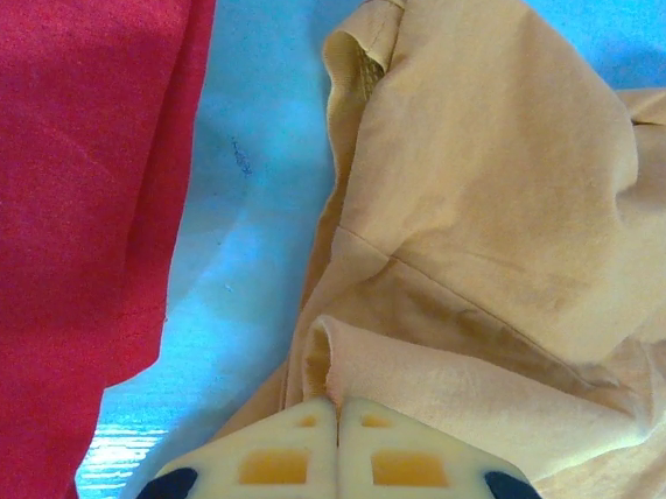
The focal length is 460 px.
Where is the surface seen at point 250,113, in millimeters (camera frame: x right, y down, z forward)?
(-26, -42, 142)

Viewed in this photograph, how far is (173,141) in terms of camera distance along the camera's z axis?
10.9 cm

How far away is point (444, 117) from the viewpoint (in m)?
0.149

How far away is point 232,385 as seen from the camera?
154mm

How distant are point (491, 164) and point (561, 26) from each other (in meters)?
0.074

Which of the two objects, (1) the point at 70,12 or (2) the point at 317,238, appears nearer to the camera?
(1) the point at 70,12

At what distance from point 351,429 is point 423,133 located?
0.330ft

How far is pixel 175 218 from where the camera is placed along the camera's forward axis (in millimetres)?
118

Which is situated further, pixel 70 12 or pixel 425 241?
pixel 425 241

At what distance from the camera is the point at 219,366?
152 millimetres

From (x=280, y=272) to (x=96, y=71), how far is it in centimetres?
8.2

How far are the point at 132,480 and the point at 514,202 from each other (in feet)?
0.521

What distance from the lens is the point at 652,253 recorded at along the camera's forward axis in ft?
0.557

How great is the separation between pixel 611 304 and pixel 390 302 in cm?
8.9

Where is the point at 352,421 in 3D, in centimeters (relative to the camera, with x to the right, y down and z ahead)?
(0.3, 3.0, 7.8)

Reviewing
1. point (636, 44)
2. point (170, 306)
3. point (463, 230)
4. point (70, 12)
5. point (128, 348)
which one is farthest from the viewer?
point (636, 44)

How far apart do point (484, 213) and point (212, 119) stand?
9.7 centimetres

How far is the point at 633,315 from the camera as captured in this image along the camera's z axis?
0.185 meters

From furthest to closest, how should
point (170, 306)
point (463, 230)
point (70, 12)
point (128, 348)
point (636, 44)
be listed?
point (636, 44) > point (463, 230) > point (170, 306) > point (128, 348) > point (70, 12)

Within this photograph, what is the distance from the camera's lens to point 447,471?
0.212 feet

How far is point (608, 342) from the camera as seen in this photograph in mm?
188

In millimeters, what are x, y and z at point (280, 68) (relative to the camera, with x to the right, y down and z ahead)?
(-16, -57, 143)

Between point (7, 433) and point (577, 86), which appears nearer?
point (7, 433)
